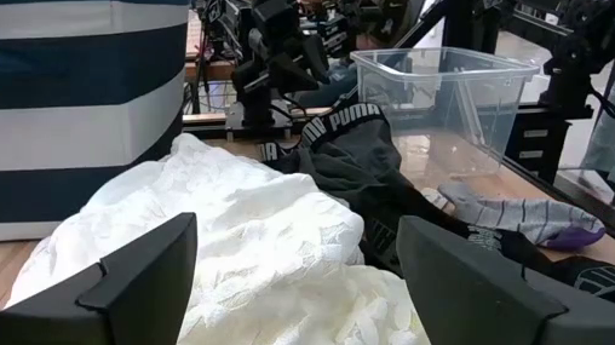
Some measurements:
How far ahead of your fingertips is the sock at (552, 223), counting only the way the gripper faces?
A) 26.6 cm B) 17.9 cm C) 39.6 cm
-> A) 26.6 cm
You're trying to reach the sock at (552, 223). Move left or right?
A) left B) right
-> B) right
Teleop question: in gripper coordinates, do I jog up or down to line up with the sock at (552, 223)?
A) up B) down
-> B) down
